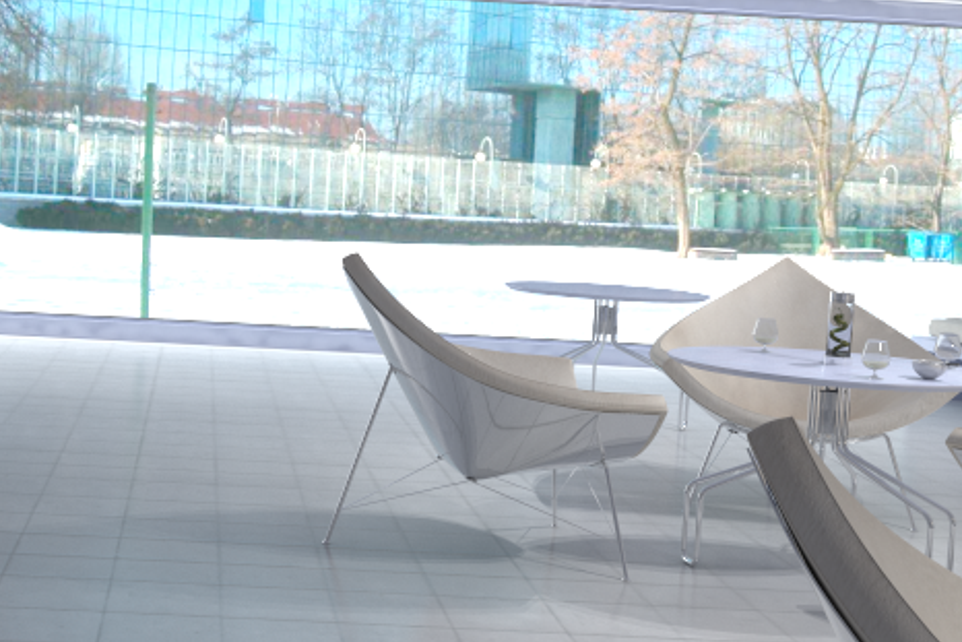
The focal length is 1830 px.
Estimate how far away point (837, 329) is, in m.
4.718
